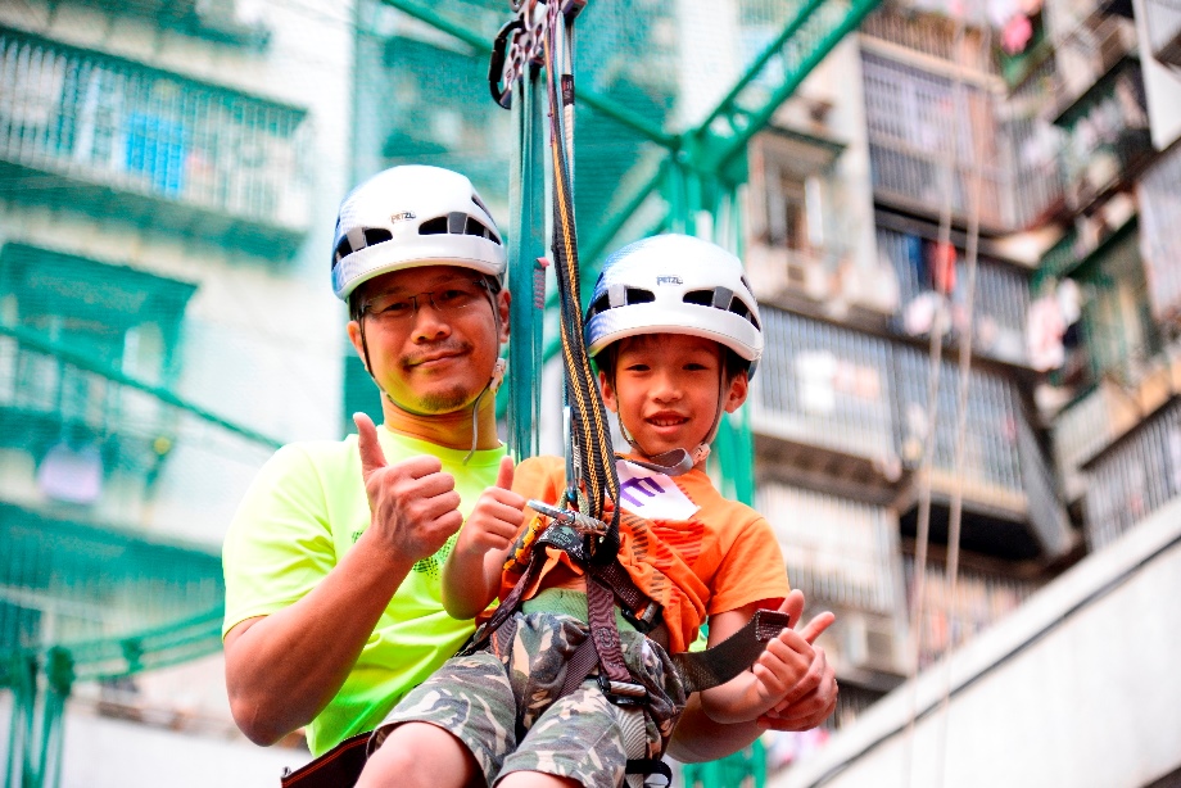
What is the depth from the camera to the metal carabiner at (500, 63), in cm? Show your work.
Opposite edges: (513, 20), (500, 106)
Physical span parallel to the image plane ≈ 17.7 cm
Span in pixels = sqrt((513 - 500)^2 + (106 - 20)^2) = 87 px
Focal length ≈ 1870 px
Depth = focal length * physical span / span in pixels = 1870 * 17.7 / 87 = 380.4 cm
